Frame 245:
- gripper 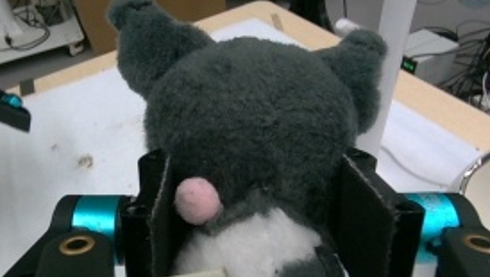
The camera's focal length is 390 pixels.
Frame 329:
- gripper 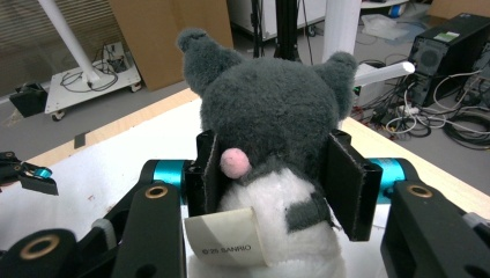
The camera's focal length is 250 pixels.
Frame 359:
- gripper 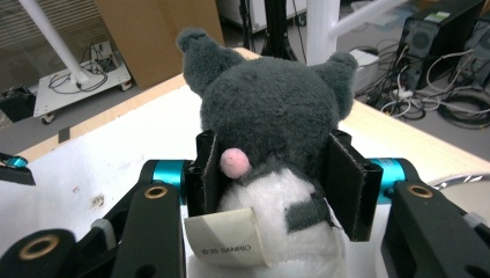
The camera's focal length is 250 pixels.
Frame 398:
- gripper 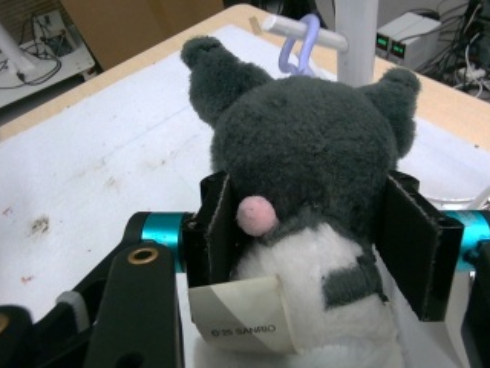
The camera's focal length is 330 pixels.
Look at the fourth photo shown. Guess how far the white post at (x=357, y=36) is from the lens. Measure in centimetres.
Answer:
approximately 15.5 cm
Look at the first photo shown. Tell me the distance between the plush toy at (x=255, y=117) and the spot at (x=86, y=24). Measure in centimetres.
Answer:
approximately 201.3 cm
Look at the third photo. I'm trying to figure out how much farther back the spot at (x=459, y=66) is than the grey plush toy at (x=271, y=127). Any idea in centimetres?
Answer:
approximately 117.6 cm
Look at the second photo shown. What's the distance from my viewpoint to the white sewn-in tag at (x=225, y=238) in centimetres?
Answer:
approximately 7.0 cm
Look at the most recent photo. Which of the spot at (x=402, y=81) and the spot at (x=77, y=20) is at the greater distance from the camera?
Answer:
the spot at (x=77, y=20)
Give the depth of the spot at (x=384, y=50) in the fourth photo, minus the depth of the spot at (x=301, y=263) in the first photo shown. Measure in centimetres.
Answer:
117.3 cm
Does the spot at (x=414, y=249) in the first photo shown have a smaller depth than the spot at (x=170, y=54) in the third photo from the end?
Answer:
yes
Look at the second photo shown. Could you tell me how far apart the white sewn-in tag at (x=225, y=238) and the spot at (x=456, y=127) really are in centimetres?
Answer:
approximately 147.9 cm
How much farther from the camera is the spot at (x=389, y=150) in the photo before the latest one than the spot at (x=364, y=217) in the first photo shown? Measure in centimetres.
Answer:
24.4 cm
